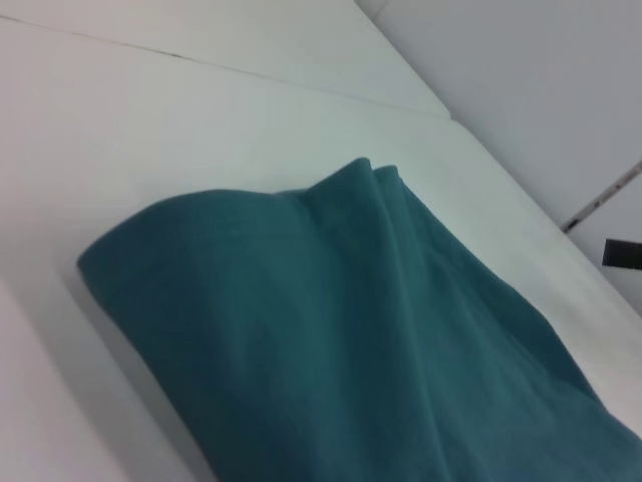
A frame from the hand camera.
Operator: From where this photo was taken, how far away is the spot at (x=142, y=113)? A rough figure will do.
Robot: About 33 cm
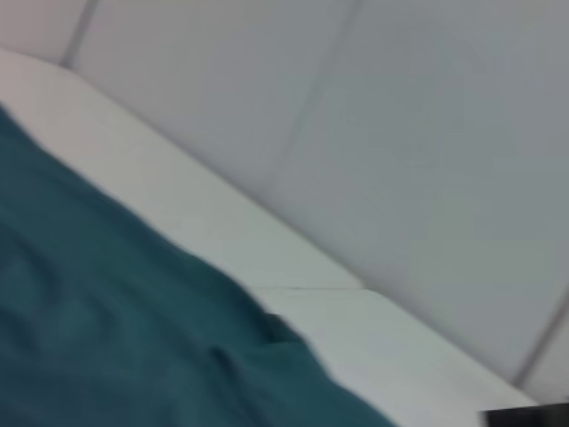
Operator: From where this photo was taken, how far away is the spot at (x=525, y=101)? A rough figure will do.
Robot: About 84 cm
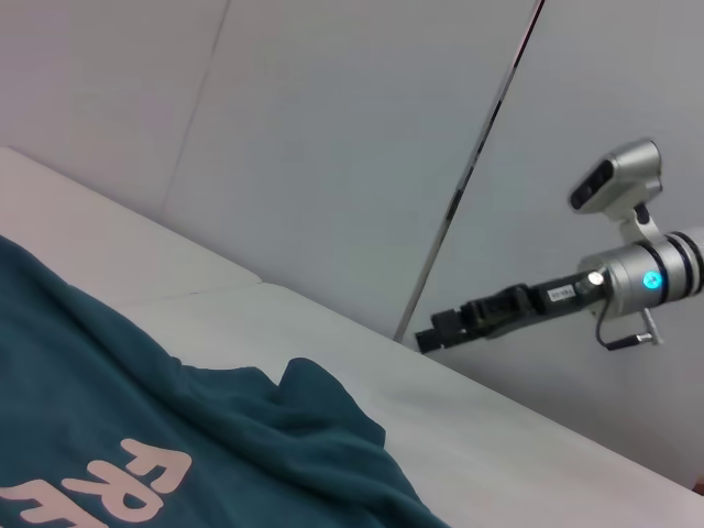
Operator: From where this photo was taken, how far away is the spot at (x=353, y=41)? A rough figure will do.
Robot: About 84 cm
